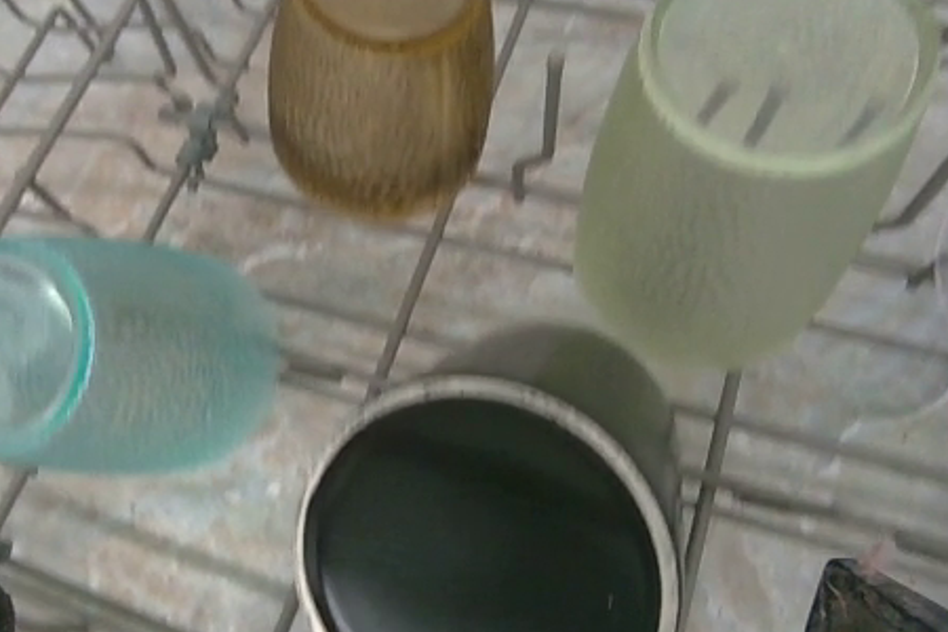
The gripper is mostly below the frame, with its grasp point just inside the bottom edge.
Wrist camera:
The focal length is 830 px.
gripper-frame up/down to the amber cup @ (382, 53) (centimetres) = up: 3.9
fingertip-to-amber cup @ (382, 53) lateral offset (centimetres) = left: 0.6
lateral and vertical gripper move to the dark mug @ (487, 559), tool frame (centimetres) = right: 1.7, down: 4.4
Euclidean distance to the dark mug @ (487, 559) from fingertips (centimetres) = 7.2
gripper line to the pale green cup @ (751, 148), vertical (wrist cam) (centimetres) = up: 3.0
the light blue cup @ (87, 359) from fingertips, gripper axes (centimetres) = left: 7.4, down: 2.3, forward: 9.7
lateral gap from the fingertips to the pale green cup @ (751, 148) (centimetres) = right: 6.8
